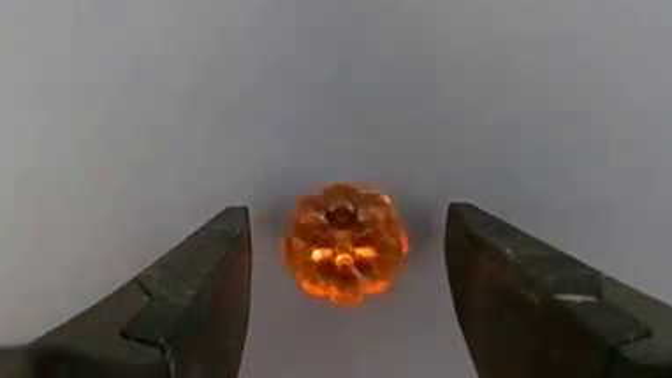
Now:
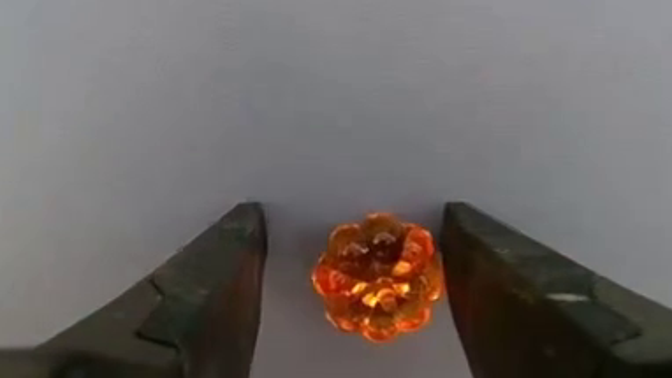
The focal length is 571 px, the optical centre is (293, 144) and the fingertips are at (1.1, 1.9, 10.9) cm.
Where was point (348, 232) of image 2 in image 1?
[307, 201]
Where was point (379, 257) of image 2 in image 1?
[339, 223]
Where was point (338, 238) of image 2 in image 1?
[298, 208]
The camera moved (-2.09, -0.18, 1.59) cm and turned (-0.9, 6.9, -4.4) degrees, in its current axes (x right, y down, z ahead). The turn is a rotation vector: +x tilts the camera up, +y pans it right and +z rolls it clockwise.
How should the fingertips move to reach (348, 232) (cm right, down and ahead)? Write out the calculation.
In image 1: (307, 201)
Lens distortion: small
Without the rotation = (307, 201) rotated by (0.9, -6.9, 4.4) degrees = (234, 190)
Shift in x = 234 − 348 = -114 px
Pixels from centre = 234 − 293 = -59 px
Depth = (focal length × move right − pixels from centre × move ahead) / shift = (571 × (-2.09) − (-59) × 1.59) / (-114) = (-1193.39 − (-93.81)) / (-114) = -1099.58 / (-114) = 9.6 cm
Right of the camera = (x − centre x) × depth / focal length = (348 − 293) × 9.6 / 571 = 0.9 cm
Down from the camera = (y − centre y) × depth / focal length = (232 − 144) × 9.6 / 571 = 1.5 cm
From the fingertips = (right, down, depth) − fingertips = (0.9, 1.5, 9.6) − (1.1, 1.9, 10.9) = (-0.2, -0.4, -1.3) cm
Between the fingers? yes
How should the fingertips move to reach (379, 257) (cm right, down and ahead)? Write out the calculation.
In image 1: (339, 223)
Lens distortion: small
Without the rotation = (339, 223) rotated by (0.9, -6.9, 4.4) degrees = (264, 214)
Shift in x = 264 − 379 = -115 px
Pixels from centre = 264 − 293 = -29 px
Depth = (focal length × move right − pixels from centre × move ahead) / shift = (571 × (-2.09) − (-29) × 1.59) / (-115) = (-1193.39 − (-46.11)) / (-115) = -1147.28 / (-115) = 10.0 cm
Right of the camera = (x − centre x) × depth / focal length = (379 − 293) × 10.0 / 571 = 1.5 cm
Down from the camera = (y − centre y) × depth / focal length = (257 − 144) × 10.0 / 571 = 2.0 cm
From the fingertips = (right, down, depth) − fingertips = (1.5, 2.0, 10.0) − (1.1, 1.9, 10.9) = (0.4, 0.1, -0.9) cm
Between the fingers? yes
